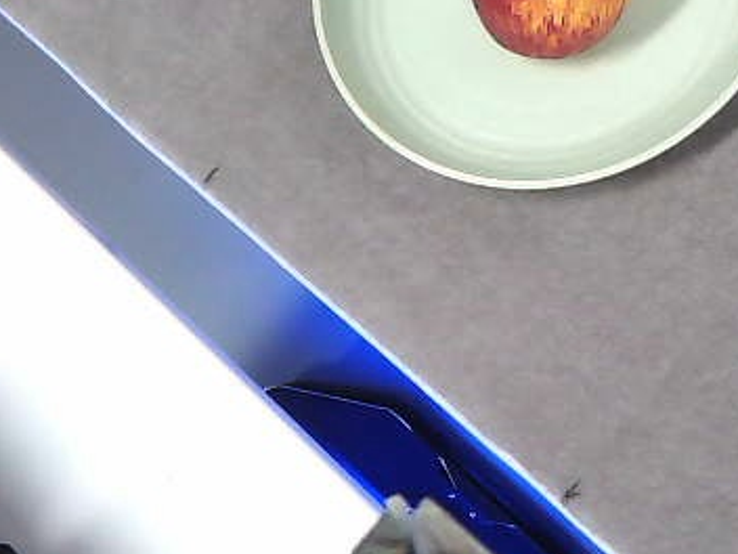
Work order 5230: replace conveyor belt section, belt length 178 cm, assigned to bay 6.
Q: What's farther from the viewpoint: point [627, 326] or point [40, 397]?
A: point [40, 397]
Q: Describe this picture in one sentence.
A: A pale green plate holding a red and yellow apple sits on a grey surface, with a glossy blue and grey strip and a bright white area at the lower left.
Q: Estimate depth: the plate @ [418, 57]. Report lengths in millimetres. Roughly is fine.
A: 440
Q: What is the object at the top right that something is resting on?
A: A pale green plate
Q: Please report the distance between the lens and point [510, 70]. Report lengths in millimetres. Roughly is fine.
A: 425
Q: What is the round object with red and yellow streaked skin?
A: An apple
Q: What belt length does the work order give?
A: 178 cm
